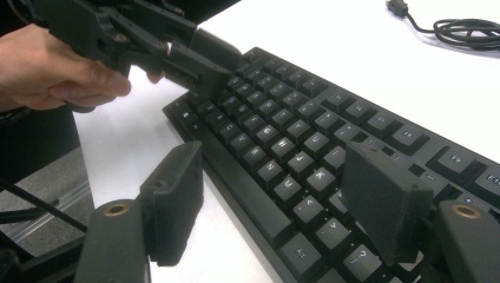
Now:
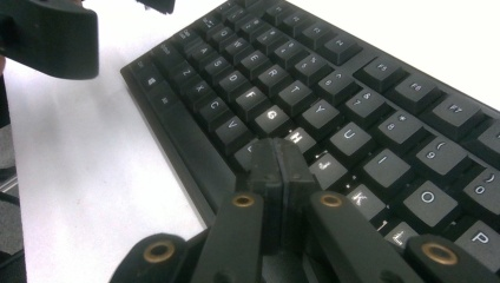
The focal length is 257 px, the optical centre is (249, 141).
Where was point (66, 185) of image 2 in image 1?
[125, 188]
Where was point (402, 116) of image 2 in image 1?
[349, 126]
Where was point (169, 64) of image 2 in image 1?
[197, 103]
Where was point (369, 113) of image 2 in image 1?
[329, 126]
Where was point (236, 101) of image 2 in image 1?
[244, 124]
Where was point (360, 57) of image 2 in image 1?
[326, 92]
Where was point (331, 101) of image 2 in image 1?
[306, 120]
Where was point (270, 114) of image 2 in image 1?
[266, 131]
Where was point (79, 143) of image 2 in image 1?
[133, 160]
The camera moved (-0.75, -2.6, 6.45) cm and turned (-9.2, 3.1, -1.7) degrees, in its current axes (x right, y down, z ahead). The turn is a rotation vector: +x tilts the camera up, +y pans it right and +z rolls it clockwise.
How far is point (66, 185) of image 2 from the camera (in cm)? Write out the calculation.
Match in image 1: (125, 188)
Lens distortion: small
Without the rotation = (125, 188) rotated by (9.2, -3.1, 1.7) degrees = (109, 143)
Parallax in x = 109 - 66 = 43 px
Pixels from centre = 109 - 249 = -140 px
Depth = (focal length · move right - pixels from centre · move ahead) / parallax = (257 · (-0.75) - (-140) · 6.45) / 43 = (-192.75 - (-903)) / 43 = 710.25 / 43 = 16.5 cm
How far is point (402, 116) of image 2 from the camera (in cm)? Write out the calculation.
Match in image 1: (349, 126)
Lens distortion: small
Without the rotation = (349, 126) rotated by (9.2, -3.1, 1.7) degrees = (336, 87)
Parallax in x = 336 - 402 = -66 px
Pixels from centre = 336 - 249 = 87 px
Depth = (focal length · move right - pixels from centre · move ahead) / parallax = (257 · (-0.75) - 87 · 6.45) / (-66) = (-192.75 - 561.15) / (-66) = -753.9 / (-66) = 11.4 cm
